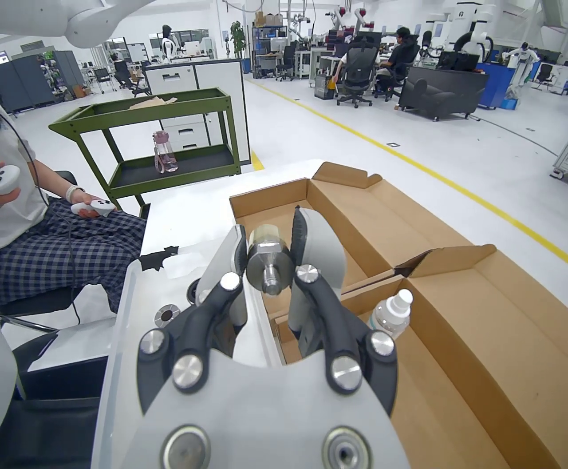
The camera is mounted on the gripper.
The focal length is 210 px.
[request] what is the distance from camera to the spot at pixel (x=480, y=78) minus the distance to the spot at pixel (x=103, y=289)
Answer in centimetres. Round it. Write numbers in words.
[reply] One hundred sixty-five centimetres.
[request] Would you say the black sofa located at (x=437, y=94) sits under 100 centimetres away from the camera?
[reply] Nope.
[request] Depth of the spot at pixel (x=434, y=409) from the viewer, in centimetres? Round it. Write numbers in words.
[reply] Twenty-five centimetres.
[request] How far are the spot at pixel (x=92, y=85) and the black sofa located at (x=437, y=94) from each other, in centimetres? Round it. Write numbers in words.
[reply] Seven hundred thirty-nine centimetres.
